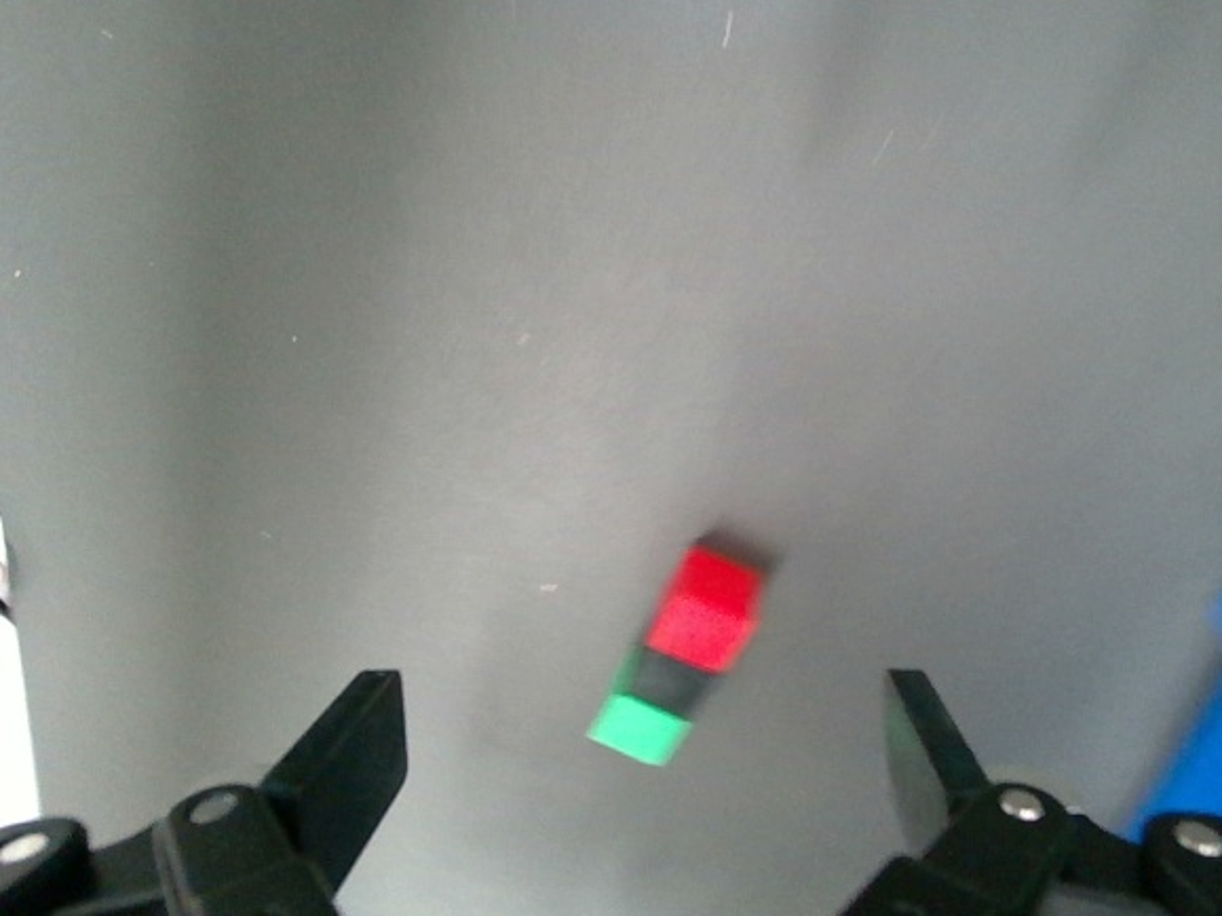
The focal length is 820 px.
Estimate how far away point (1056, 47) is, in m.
0.282
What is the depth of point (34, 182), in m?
0.352
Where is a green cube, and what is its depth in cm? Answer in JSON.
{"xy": [636, 727], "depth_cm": 40.2}
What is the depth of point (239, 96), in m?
0.325
